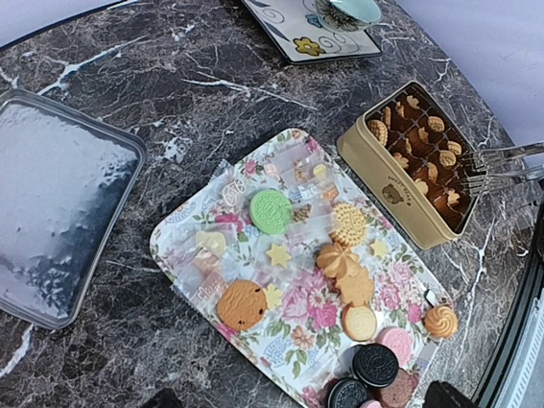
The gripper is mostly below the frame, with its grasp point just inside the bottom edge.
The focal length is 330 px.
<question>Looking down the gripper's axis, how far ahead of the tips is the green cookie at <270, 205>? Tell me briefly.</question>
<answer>9.0 in or so.</answer>
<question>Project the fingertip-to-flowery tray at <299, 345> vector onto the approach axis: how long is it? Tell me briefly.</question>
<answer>Roughly 6.2 in.</answer>
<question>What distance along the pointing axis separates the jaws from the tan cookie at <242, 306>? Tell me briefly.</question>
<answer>Something like 6.1 in.</answer>
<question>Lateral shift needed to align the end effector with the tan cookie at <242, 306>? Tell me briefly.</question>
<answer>Best guess: 2.0 in left.</answer>
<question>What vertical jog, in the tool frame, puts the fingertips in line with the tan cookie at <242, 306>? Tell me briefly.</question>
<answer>Go 3.1 in down.</answer>
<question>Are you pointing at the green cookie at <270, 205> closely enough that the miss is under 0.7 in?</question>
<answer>no</answer>
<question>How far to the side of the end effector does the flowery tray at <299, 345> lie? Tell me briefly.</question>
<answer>0.1 in left or so.</answer>
